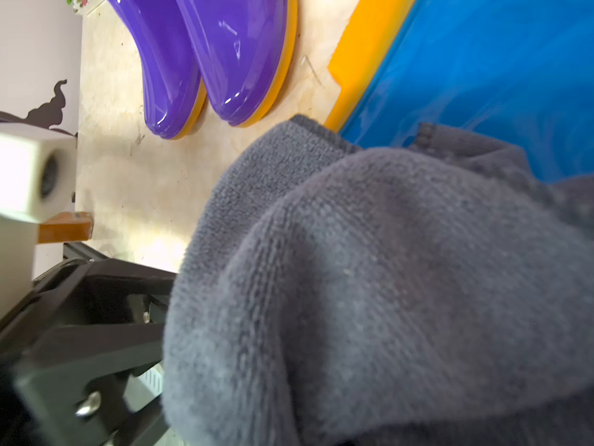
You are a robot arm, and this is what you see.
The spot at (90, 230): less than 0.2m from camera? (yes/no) No
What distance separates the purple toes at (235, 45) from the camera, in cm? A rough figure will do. Somewhere near 20cm.
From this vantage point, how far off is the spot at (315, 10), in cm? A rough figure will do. The spot at (315, 10) sits about 21cm away.
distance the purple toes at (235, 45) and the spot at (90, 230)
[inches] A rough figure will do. About 19in.
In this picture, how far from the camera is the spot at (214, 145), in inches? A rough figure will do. 11in.
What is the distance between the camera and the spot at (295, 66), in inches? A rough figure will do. 9in, roughly.
